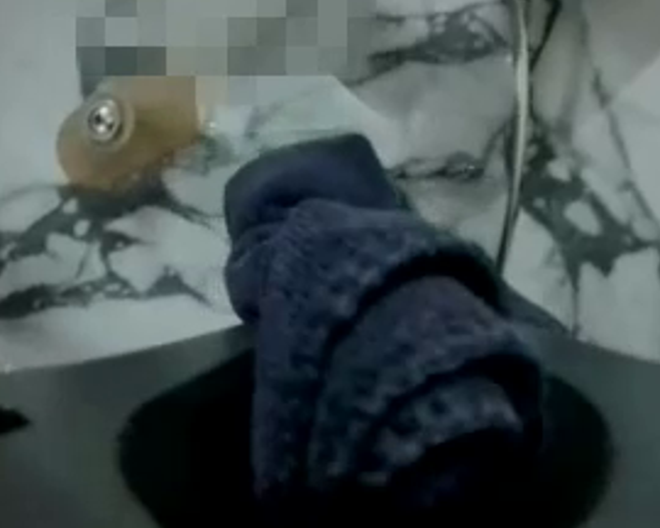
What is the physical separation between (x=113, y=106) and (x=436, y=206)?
0.528 feet

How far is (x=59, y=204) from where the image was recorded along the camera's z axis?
16.2 cm

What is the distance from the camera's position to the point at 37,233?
16.5 cm

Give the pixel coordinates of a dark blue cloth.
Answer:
[370,360]

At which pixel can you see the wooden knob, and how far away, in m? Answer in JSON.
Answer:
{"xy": [125, 133], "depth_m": 0.149}

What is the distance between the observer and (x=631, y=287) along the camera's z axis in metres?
0.080

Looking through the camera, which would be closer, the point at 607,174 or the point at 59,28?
the point at 607,174

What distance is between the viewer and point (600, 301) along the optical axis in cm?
8.9

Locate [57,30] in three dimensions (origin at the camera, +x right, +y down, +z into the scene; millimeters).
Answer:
(-138, -100, 134)

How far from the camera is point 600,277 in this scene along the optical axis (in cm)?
9.1

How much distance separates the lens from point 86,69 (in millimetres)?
143

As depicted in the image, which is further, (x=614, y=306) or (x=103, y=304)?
(x=103, y=304)

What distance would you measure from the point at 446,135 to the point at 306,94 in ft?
0.242

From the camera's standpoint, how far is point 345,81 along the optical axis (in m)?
0.159

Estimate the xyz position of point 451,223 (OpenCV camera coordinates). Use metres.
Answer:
(0.060, -0.018, 0.180)

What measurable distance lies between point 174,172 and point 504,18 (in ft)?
0.632

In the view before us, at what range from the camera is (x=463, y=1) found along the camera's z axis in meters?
0.152

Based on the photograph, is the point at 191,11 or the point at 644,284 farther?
the point at 191,11

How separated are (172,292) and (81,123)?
0.088 m
